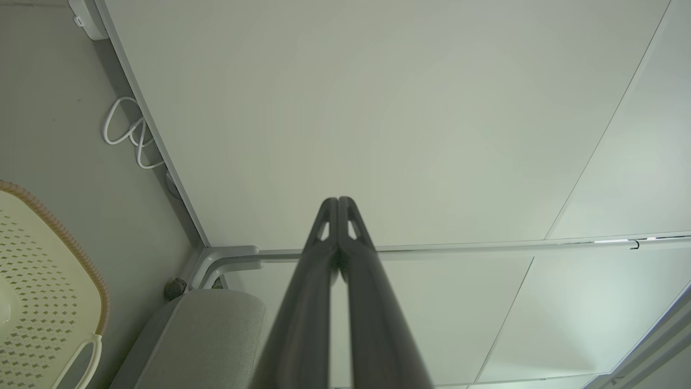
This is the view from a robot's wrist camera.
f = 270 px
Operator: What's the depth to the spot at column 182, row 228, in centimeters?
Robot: about 86.9 cm
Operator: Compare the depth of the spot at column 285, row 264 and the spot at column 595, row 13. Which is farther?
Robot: the spot at column 285, row 264
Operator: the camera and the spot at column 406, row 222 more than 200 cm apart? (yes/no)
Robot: no
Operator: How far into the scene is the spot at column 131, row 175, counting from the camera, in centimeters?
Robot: about 66.2 cm
